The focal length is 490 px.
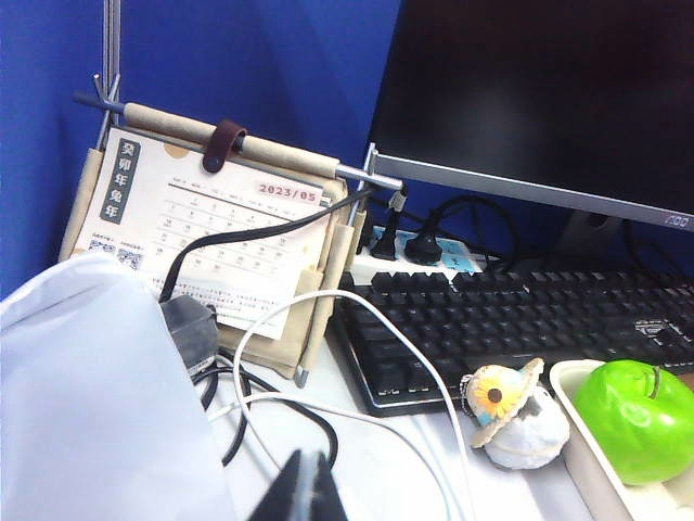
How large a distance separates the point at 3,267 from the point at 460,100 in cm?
33.6

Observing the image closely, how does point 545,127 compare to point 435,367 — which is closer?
point 435,367

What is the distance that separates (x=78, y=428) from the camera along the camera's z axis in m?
0.22

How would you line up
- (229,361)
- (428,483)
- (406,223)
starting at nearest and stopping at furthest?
(428,483)
(229,361)
(406,223)

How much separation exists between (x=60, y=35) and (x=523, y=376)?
391 millimetres

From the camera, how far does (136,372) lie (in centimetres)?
25.2

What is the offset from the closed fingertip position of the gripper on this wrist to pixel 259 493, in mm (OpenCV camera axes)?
(-45, 92, 182)

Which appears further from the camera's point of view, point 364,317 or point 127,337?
point 364,317

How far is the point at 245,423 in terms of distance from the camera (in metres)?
0.31

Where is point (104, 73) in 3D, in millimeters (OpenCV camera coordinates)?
(-231, -173, 454)

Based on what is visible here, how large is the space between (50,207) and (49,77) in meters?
0.09

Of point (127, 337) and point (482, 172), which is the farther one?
point (482, 172)

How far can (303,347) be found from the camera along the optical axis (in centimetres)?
35.6

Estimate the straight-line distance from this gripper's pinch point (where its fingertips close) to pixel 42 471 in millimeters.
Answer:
176

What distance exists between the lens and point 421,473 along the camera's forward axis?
1.032 feet

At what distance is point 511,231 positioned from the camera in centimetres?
58.7

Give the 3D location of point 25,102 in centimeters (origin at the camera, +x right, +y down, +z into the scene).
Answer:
(-20.3, -9.8, 30.3)

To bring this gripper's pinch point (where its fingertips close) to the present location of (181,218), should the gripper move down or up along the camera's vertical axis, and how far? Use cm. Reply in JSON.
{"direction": "up", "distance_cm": 6.8}

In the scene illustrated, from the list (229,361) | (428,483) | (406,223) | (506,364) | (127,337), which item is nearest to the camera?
(127,337)

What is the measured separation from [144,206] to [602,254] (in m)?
0.51

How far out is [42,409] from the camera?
23.2 centimetres

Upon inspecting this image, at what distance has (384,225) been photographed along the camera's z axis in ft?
1.84

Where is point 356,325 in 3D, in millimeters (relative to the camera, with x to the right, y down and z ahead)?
(0, 49, 380)

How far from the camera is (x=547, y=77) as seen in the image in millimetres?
389

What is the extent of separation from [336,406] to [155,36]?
384 millimetres

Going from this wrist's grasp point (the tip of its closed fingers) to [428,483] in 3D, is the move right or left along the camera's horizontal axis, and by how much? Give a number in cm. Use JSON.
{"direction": "right", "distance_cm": 5.5}
